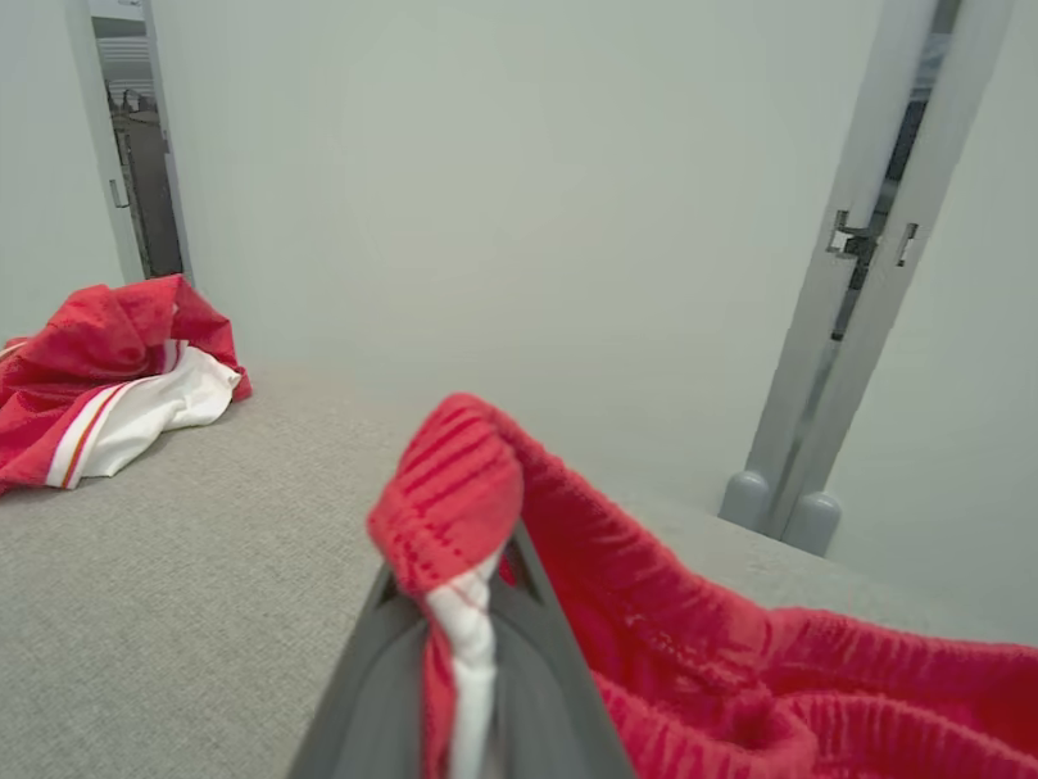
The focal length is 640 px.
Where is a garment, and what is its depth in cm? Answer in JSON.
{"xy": [126, 374], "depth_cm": 42.3}
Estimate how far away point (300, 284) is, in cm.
96.8
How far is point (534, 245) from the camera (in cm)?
70.5
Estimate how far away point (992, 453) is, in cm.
52.1
